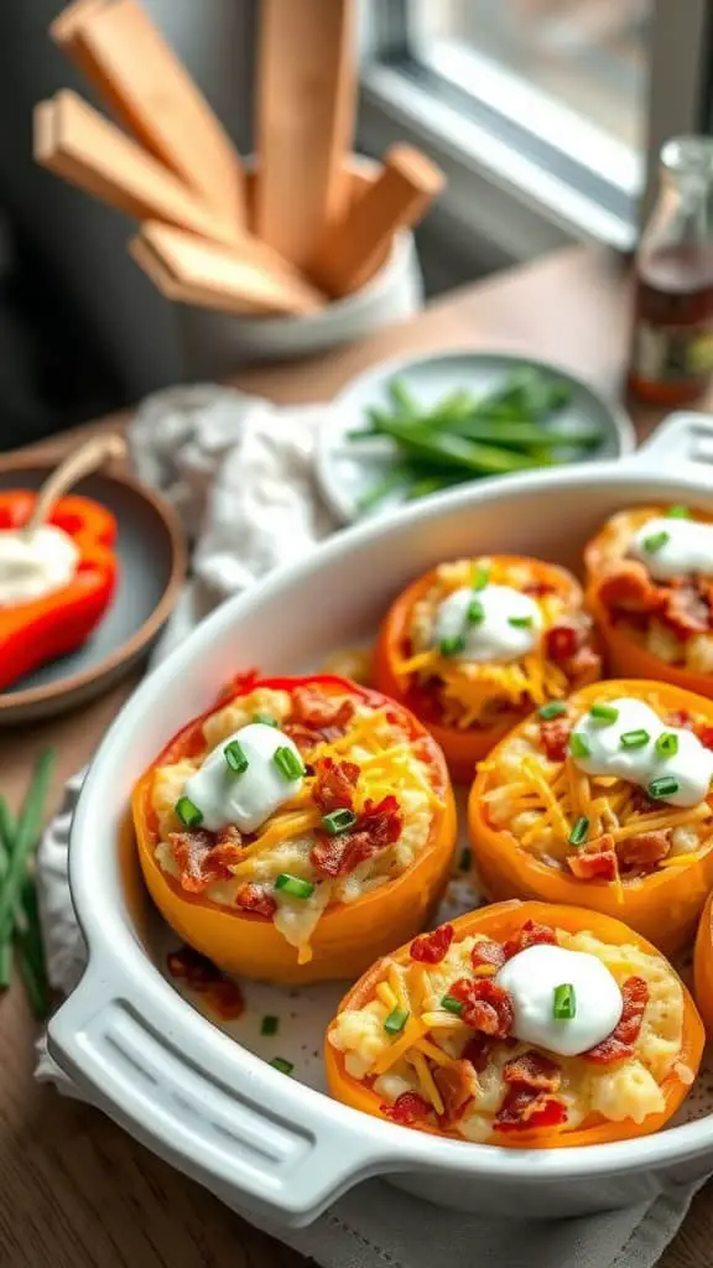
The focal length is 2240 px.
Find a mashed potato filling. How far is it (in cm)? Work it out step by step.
Pixel: (492, 1085)
Edges: (332, 1042), (678, 1044)
Size in pixels = √((678 - 332)² + (1044 - 1042)²) = 346 px
Real size ≈ 9.2 cm
Distance from the camera = focal length · real size / size in pixels = 2240 · 9.2 / 346 = 59.6 cm
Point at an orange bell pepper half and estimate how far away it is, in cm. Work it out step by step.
Pixel: (504, 931)
Edges: (333, 1022), (702, 1038)
Size in pixels = √((702 - 333)² + (1038 - 1022)²) = 369 px
Real size ≈ 10.0 cm
Distance from the camera = focal length · real size / size in pixels = 2240 · 10.0 / 369 = 60.7 cm
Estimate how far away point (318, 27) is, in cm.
93.4
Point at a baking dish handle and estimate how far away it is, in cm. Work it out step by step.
Pixel: (211, 1103)
Edges: (58, 1009), (350, 1186)
Size in pixels = √((350 - 58)² + (1186 - 1009)²) = 341 px
Real size ≈ 8.7 cm
Distance from the camera = focal length · real size / size in pixels = 2240 · 8.7 / 341 = 57.1 cm
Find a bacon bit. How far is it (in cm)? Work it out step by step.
Pixel: (623, 1025)
Edges: (604, 1064), (645, 982)
Size in pixels = √((645 - 604)² + (1064 - 982)²) = 92 px
Real size ≈ 2.4 cm
Distance from the camera = focal length · real size / size in pixels = 2240 · 2.4 / 92 = 58.4 cm
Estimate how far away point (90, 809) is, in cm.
64.8
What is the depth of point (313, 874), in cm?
64.0
